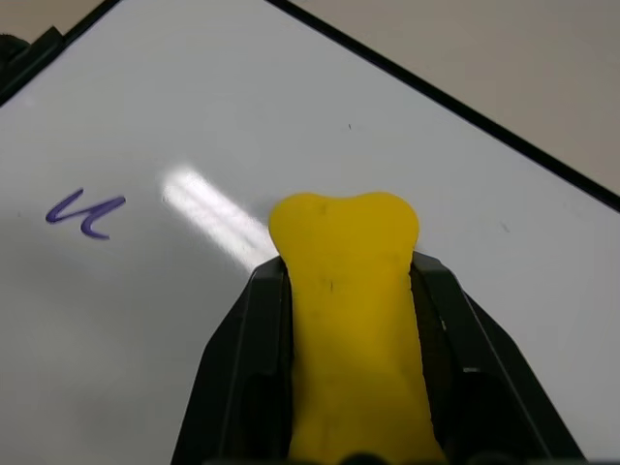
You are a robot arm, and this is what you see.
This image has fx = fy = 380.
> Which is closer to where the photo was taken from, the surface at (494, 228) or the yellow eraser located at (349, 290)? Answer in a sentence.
Between the surface at (494, 228) and the yellow eraser located at (349, 290), the one that comes first in depth is the yellow eraser located at (349, 290).
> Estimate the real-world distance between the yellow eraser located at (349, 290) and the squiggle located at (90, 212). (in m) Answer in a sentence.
The yellow eraser located at (349, 290) and the squiggle located at (90, 212) sit about 0.083 m from each other.
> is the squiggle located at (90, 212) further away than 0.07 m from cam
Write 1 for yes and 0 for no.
1
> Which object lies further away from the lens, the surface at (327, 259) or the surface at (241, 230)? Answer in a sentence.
Of the surface at (327, 259) and the surface at (241, 230), the one with the larger depth is the surface at (241, 230).
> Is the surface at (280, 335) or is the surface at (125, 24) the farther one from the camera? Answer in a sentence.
From the camera's viewpoint, the farther of the surface at (280, 335) and the surface at (125, 24) is the surface at (125, 24).
